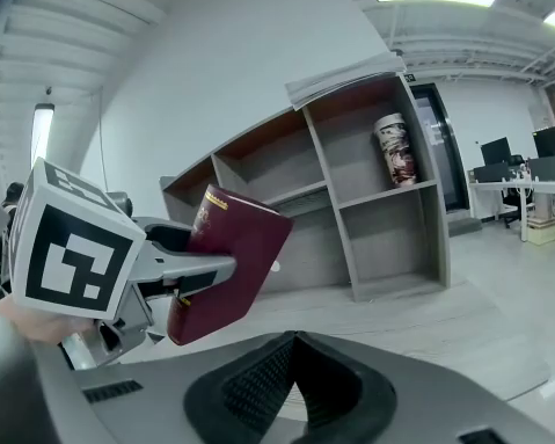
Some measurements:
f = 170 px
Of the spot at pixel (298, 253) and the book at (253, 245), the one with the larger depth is the spot at pixel (298, 253).
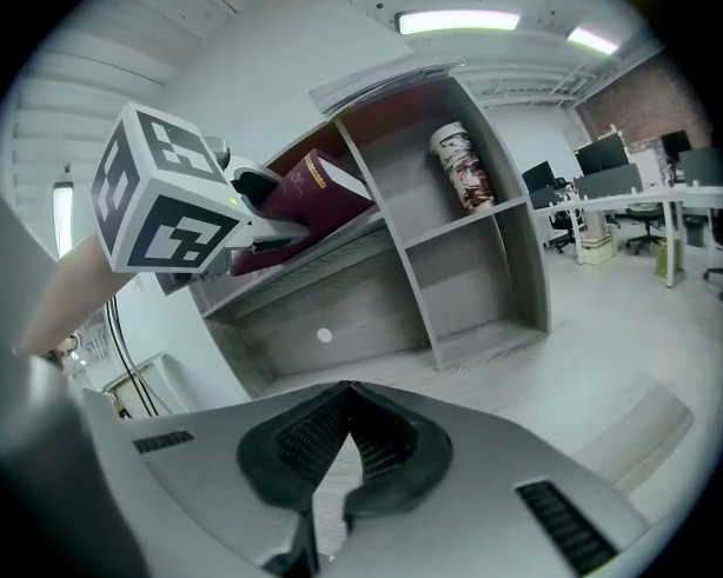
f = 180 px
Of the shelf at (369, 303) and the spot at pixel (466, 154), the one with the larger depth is the shelf at (369, 303).
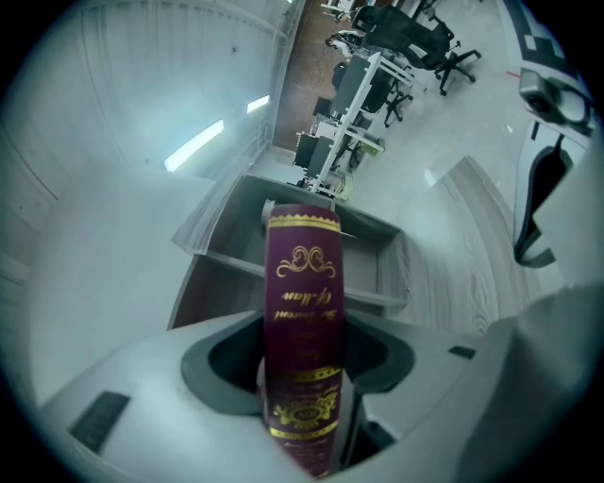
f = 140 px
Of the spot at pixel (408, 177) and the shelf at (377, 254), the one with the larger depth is the spot at pixel (408, 177).
